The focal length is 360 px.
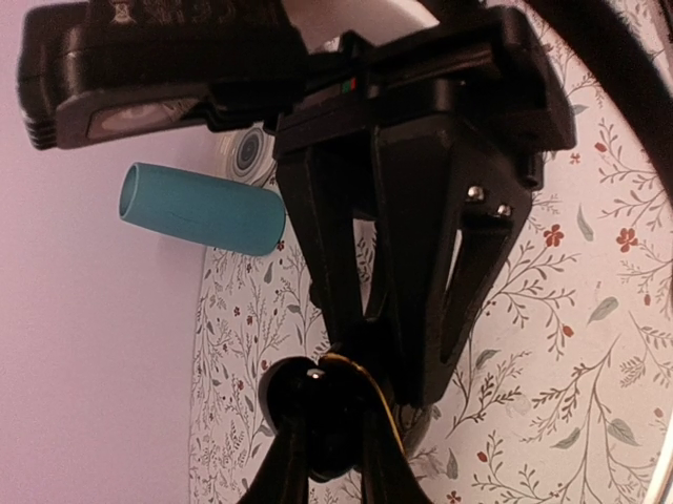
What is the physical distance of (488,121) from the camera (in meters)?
0.084

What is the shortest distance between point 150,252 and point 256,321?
0.802 feet

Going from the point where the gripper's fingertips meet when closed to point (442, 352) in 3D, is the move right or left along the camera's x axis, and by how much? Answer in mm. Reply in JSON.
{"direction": "right", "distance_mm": 33}

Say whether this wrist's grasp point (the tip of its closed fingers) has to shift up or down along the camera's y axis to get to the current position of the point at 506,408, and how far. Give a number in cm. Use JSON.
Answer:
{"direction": "down", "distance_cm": 8.5}

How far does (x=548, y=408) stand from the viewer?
23.3 cm

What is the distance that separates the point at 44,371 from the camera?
43.7cm

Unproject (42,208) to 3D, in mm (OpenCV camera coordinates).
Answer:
(-464, -62, 441)

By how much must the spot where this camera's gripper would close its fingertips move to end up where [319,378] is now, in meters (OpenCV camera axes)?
(-0.004, -0.015, 0.002)

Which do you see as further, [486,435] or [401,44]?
[486,435]

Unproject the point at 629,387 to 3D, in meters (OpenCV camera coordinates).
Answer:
(0.222, 0.106, 0.191)

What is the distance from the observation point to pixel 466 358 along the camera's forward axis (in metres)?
0.293

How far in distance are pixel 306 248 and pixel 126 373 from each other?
607 mm

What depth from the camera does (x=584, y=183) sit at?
0.793 ft

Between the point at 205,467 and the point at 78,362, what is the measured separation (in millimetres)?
310

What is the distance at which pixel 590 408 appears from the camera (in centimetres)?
20.9

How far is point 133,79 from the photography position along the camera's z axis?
4.2 centimetres

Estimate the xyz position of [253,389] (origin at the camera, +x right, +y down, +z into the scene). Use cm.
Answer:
(-11.7, 21.0, 49.4)

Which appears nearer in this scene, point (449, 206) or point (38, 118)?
point (38, 118)

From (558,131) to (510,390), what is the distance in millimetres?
247

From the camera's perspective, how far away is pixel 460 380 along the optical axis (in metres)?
0.293

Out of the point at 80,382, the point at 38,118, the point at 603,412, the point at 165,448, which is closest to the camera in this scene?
the point at 38,118

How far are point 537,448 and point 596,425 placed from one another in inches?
2.09

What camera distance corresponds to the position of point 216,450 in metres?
0.549

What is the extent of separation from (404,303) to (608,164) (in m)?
0.260

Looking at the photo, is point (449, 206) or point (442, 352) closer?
point (449, 206)

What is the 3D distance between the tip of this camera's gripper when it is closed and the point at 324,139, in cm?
8.3

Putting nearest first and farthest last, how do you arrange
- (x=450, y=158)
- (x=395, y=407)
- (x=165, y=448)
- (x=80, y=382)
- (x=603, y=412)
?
1. (x=450, y=158)
2. (x=395, y=407)
3. (x=603, y=412)
4. (x=80, y=382)
5. (x=165, y=448)
